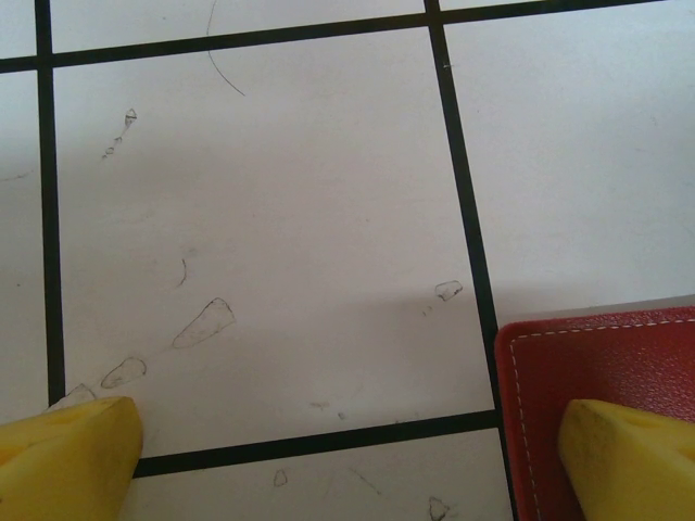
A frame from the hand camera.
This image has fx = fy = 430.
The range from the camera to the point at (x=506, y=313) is 0.100 m.
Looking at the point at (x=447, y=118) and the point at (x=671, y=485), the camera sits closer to the point at (x=671, y=485).
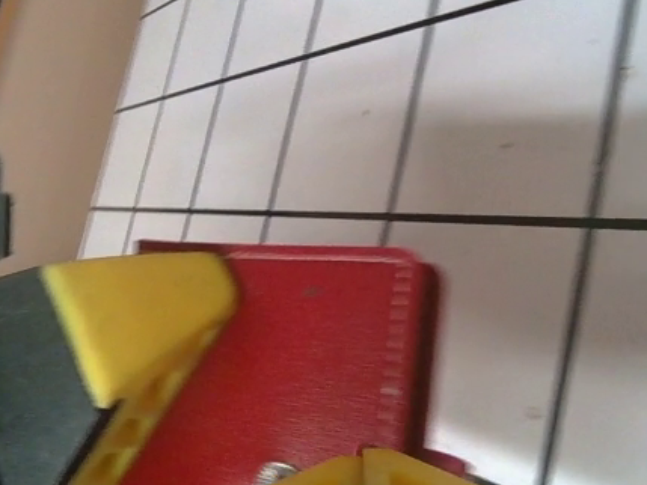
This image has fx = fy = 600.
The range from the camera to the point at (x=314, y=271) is 0.131 m.
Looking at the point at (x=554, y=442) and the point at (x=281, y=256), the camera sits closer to the point at (x=281, y=256).
